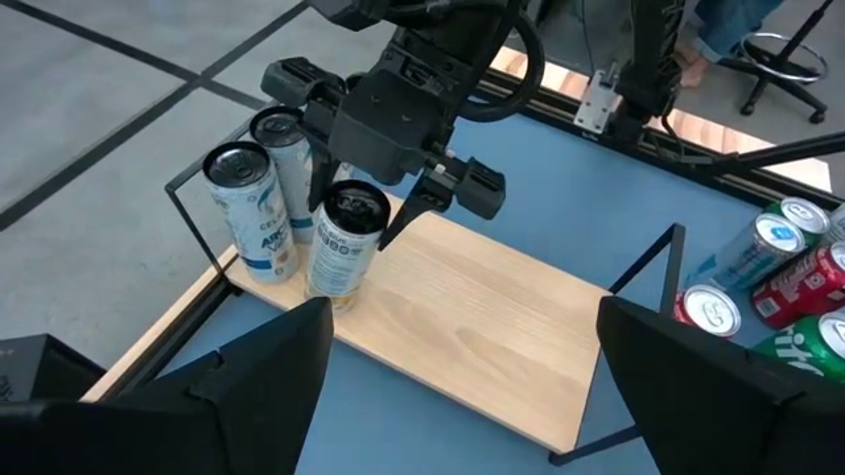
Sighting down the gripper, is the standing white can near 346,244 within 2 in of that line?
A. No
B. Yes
A. No
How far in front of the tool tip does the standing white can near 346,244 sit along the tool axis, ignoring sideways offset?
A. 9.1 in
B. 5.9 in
A. 9.1 in
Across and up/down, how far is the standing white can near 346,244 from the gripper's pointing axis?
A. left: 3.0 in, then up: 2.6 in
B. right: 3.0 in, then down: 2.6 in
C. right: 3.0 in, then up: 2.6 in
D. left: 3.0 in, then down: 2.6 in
D. left: 3.0 in, then down: 2.6 in
